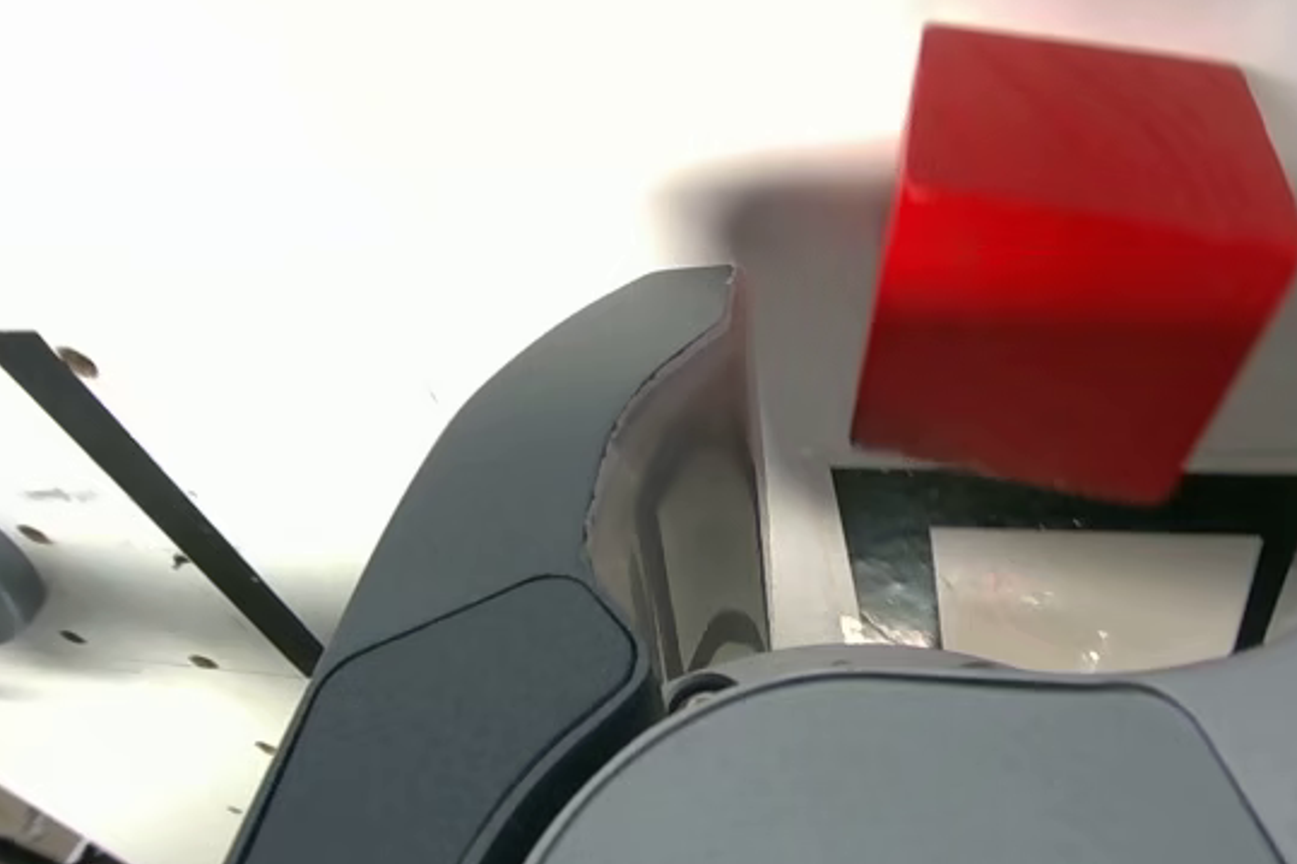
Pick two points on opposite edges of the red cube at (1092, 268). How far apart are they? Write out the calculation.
Actual size ≈ 4.0 cm
Edges: (887, 229), (1282, 304)
Size in the image = √((1282 - 887)² + (304 - 229)²) = 402 px
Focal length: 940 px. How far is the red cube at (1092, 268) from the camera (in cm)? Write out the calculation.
Distance from the camera = focal length · actual size / size in the image = 940 · 4.0 / 402 = 9.4 cm
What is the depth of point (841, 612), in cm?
21.9
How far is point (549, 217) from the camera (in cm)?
15.5
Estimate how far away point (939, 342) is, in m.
0.11
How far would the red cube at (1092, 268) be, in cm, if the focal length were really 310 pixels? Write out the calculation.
Distance from the camera = focal length · actual size / size in the image = 310 · 4.0 / 402 = 3.1 cm
